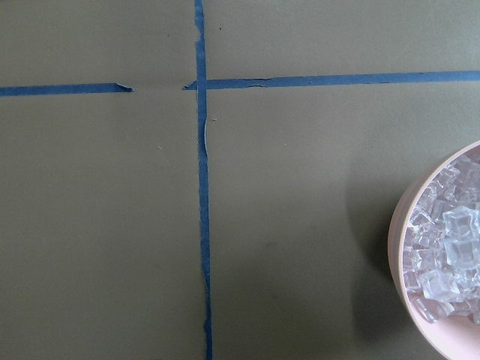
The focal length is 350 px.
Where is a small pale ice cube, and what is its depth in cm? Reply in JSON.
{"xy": [433, 310], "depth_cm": 31.8}
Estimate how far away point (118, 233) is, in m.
0.375
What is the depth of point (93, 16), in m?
0.366
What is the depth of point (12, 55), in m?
0.369
